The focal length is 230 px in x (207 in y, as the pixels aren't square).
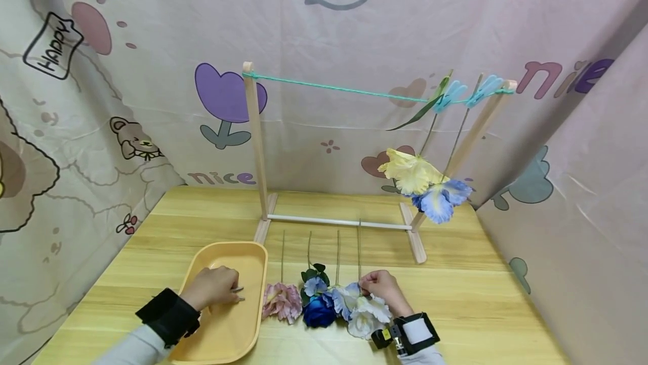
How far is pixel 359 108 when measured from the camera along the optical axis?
516 millimetres

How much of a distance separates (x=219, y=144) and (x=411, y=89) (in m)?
0.475

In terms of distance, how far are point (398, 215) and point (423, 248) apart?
0.428ft

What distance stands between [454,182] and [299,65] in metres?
0.411

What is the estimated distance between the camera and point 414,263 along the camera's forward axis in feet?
1.937

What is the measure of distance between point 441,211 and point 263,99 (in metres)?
0.455

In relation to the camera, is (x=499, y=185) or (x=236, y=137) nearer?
(x=236, y=137)

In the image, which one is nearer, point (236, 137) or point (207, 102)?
point (207, 102)

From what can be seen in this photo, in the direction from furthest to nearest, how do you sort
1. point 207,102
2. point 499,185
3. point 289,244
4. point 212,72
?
point 499,185 → point 289,244 → point 207,102 → point 212,72

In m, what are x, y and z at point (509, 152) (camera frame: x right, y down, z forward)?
(0.493, -0.087, 0.605)

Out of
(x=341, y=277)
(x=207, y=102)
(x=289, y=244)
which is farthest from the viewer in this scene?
(x=289, y=244)

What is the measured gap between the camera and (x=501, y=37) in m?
0.436

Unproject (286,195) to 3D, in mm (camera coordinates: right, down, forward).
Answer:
(-113, 45, 754)

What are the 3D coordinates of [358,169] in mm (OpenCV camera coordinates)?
(109, -44, 665)

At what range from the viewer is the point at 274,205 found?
0.706 meters

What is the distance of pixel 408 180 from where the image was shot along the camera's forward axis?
49.0cm

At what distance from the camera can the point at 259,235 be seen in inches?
24.62

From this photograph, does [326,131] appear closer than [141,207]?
Yes

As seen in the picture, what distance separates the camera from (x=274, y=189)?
2.491 feet

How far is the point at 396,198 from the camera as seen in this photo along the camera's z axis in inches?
30.08

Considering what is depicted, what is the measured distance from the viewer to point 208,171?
2.265 ft

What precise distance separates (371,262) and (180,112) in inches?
23.56

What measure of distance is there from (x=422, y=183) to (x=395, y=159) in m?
0.081
